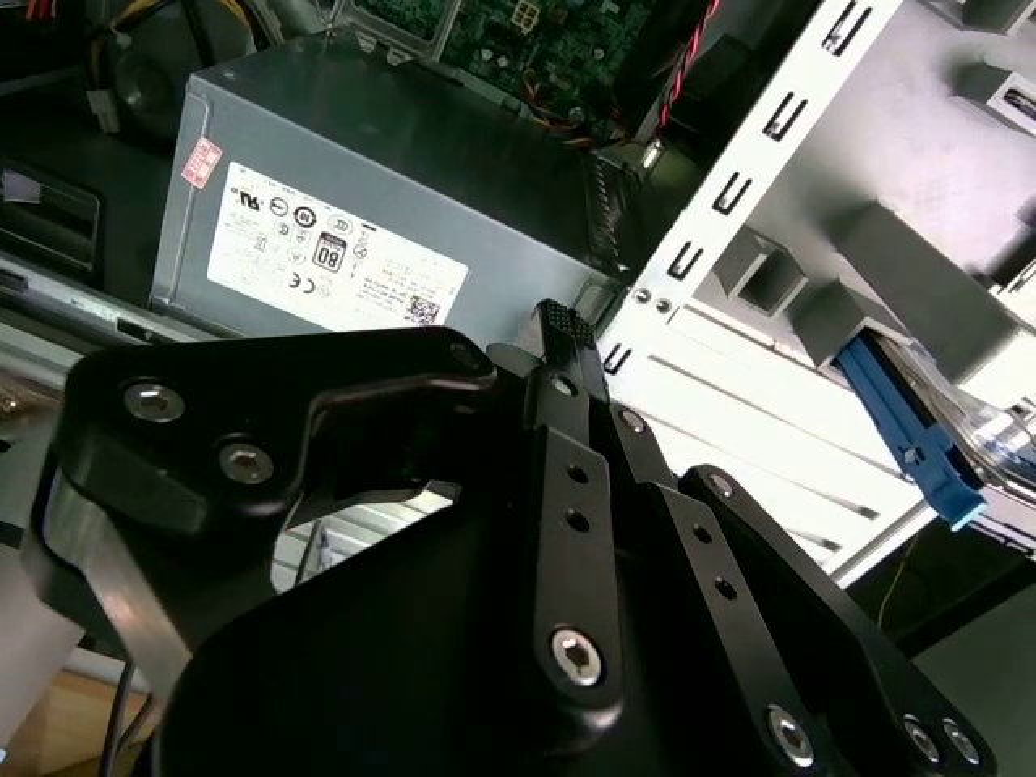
[request] What's the overall length of the white sticker at [293, 251]?
A: 3.6 centimetres
B: 7.6 centimetres
C: 16.4 centimetres
D: 35.1 centimetres
[reply] B
